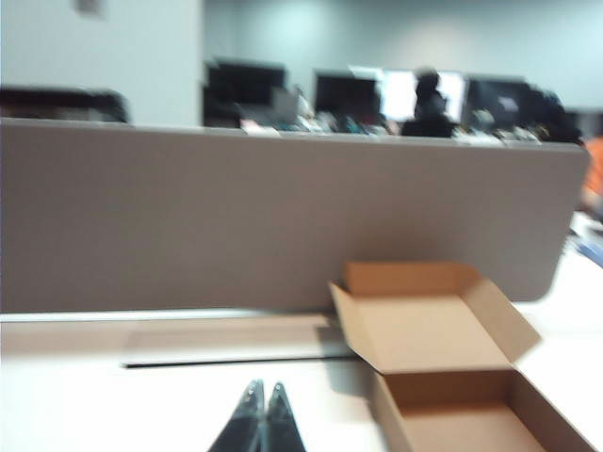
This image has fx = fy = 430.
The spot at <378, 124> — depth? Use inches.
It's about 156 in away.
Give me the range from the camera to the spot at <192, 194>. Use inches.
About 27 in from the camera.
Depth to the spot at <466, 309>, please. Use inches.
Maybe 28 in.
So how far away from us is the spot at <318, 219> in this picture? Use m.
It's about 0.73 m away.
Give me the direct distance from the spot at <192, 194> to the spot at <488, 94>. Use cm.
I get 374 cm.
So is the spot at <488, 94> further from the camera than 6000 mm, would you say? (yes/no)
No.
